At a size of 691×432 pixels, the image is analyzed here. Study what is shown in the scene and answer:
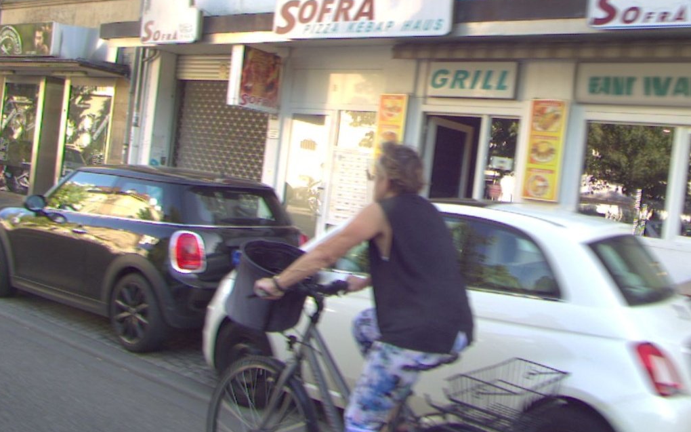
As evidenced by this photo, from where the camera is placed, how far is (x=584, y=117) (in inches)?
306

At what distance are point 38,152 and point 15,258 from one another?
1035 cm

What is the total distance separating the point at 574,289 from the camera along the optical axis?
327cm

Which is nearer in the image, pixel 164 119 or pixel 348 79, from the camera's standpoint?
pixel 348 79

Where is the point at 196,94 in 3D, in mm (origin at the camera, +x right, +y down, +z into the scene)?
(-2905, -2352, 14050)

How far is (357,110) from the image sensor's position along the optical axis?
10169mm

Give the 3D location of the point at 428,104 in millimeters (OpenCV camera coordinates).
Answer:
(1187, -1504, 9321)

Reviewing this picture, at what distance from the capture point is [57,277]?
6.52m

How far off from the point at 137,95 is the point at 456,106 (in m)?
7.28

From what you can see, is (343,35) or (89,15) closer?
(343,35)

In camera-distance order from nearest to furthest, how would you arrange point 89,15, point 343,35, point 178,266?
point 178,266 < point 343,35 < point 89,15

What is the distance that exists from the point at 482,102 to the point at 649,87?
2.27m

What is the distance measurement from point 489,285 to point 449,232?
0.78ft

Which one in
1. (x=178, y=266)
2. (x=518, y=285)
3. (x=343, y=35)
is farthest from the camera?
(x=343, y=35)

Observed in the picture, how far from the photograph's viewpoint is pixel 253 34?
1018cm

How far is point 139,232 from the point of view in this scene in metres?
5.77

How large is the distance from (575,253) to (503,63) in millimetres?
5545

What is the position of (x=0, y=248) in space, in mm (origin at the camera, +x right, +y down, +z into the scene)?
(-3338, 302, 7228)

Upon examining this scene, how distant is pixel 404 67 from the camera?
955cm

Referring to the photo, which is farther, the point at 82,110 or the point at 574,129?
the point at 82,110

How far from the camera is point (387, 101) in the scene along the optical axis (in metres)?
9.58

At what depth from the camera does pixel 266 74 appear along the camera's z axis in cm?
1084

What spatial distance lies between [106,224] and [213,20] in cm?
545
